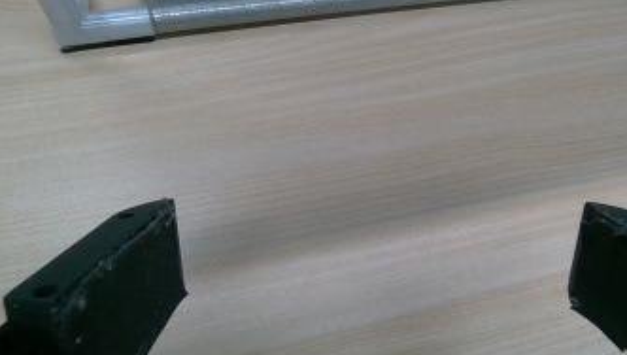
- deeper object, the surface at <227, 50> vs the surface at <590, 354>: the surface at <227, 50>
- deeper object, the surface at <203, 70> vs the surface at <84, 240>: the surface at <203, 70>
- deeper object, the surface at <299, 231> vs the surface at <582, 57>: the surface at <582, 57>
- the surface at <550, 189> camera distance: 6.0in
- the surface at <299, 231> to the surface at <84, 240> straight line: 2.9in
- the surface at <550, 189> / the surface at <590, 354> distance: 2.3in
